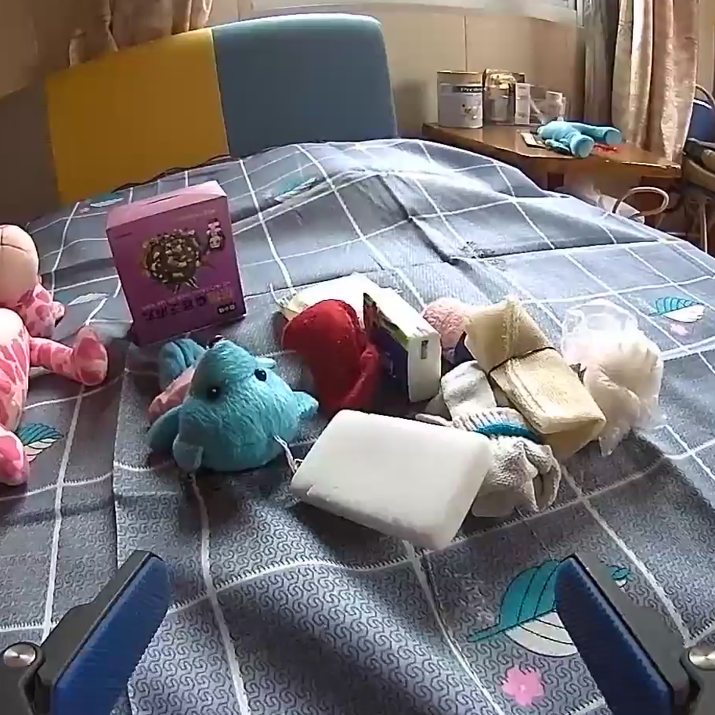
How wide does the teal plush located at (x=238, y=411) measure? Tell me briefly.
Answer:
Maybe 6.3 centimeters.
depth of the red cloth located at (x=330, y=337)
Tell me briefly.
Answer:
32.1 centimeters, roughly.
